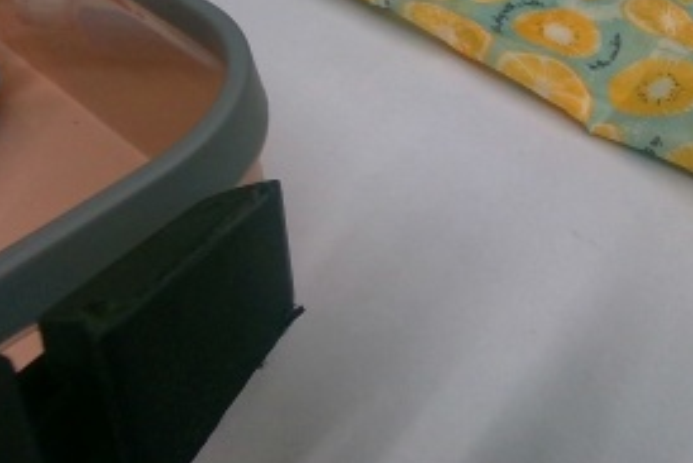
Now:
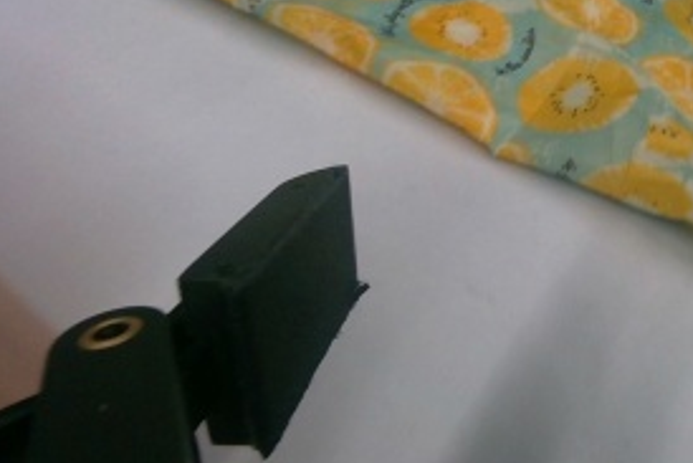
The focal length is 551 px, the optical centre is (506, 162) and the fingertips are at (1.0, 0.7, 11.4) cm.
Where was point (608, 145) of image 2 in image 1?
[690, 126]
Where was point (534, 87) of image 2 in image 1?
[622, 80]
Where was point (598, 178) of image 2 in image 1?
[681, 153]
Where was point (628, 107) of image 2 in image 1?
out of view
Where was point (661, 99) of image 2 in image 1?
out of view
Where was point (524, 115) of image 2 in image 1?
[615, 102]
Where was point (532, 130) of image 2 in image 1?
[622, 113]
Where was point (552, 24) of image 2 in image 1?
[636, 30]
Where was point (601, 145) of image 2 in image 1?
[684, 125]
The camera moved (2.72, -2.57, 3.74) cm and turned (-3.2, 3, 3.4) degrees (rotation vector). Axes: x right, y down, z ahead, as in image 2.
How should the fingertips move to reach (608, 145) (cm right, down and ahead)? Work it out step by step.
Match in image 1: (690, 126)
Lens distortion: small
Corrected for the turn = (690, 126) rotated by (3.2, -3, -3.4) degrees = (656, 86)
Shift in y = 86 - 145 = -59 px
Pixels from centre = 86 - 162 = -76 px
Depth = (focal length * move down - pixels from centre * move ahead) / shift = (551 * (-2.57) - (-76) * 3.74) / (-59) = (-1416.07 - (-284.24)) / (-59) = -1131.83 / (-59) = 19.2 cm
Right of the camera = (x - centre x) * depth / focal length = (608 - 506) * 19.2 / 551 = 3.6 cm
Down from the camera = (y - centre y) * depth / focal length = (145 - 162) * 19.2 / 551 = -0.6 cm
From the fingertips = (right, down, depth) - fingertips = (3.6, -0.6, 19.2) - (1.0, 0.7, 11.4) = (2.6, -1.3, 7.8) cm
Between the fingers? no
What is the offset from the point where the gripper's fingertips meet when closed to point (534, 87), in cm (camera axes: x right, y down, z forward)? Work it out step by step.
Match in image 1: (622, 80)
Lens distortion: small
Corrected for the turn = (622, 80) rotated by (3.2, -3, -3.4) degrees = (587, 43)
Shift in x = 587 - 534 = 53 px
Pixels from centre = 587 - 506 = 81 px
Depth = (focal length * move right - pixels from centre * move ahead) / shift = (551 * 2.72 - 81 * 3.74) / 53 = (1498.72 - 302.94) / 53 = 1195.78 / 53 = 22.6 cm
Right of the camera = (x - centre x) * depth / focal length = (534 - 506) * 22.6 / 551 = 1.1 cm
Down from the camera = (y - centre y) * depth / focal length = (87 - 162) * 22.6 / 551 = -3.1 cm
From the fingertips = (right, down, depth) - fingertips = (1.1, -3.1, 22.6) - (1.0, 0.7, 11.4) = (0.1, -3.8, 11.2) cm
Between the fingers? no
